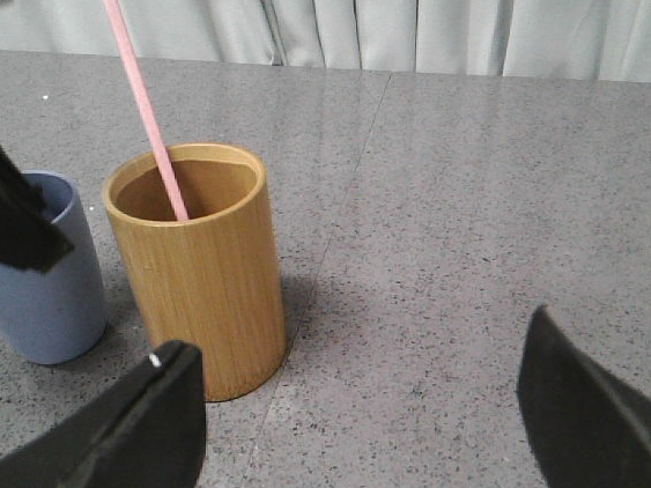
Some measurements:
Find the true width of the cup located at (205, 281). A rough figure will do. 3 inches.
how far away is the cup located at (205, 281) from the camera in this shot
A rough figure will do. 11 inches.
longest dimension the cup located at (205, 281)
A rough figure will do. 6 inches.
